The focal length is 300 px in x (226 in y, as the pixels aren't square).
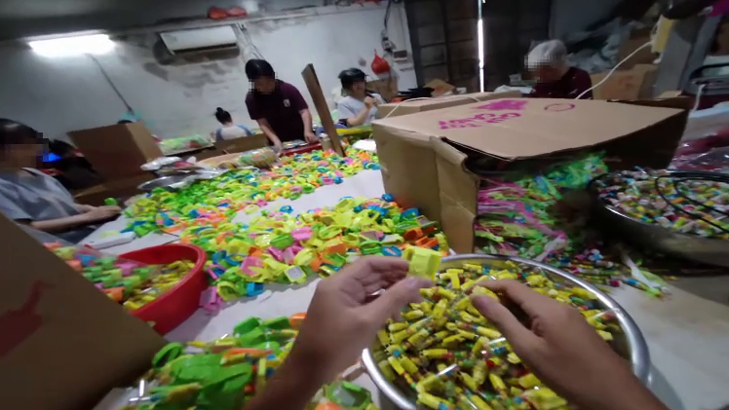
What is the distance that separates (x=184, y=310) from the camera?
65.6cm

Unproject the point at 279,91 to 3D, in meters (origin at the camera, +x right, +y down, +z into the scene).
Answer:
(-0.589, -1.044, 2.224)

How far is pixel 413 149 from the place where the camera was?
682 millimetres

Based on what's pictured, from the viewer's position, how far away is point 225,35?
13.215 feet

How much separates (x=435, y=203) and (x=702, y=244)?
0.47m

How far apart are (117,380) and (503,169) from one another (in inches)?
35.33

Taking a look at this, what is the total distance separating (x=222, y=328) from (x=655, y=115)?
3.509 feet

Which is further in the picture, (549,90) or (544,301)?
(549,90)

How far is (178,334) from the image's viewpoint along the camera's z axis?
607 millimetres

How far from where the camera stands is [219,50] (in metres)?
4.26

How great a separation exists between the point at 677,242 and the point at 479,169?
0.39 meters

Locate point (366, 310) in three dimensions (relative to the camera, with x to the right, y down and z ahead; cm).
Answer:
(0.2, 11.2, 23.7)

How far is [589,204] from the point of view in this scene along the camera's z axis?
2.080ft

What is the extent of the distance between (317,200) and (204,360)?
94.9cm

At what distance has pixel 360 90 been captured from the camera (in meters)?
2.64

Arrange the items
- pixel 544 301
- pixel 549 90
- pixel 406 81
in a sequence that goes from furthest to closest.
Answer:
pixel 406 81
pixel 549 90
pixel 544 301

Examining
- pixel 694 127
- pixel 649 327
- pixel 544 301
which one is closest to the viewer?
pixel 544 301

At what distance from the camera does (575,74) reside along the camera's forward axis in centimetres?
170.0

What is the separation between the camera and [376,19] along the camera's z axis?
15.212 ft

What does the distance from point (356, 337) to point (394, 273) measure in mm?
81

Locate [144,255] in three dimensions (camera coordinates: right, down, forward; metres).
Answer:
(-0.551, 0.170, 0.793)

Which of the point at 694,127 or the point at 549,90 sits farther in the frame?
the point at 549,90

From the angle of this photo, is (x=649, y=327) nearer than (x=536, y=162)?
Yes
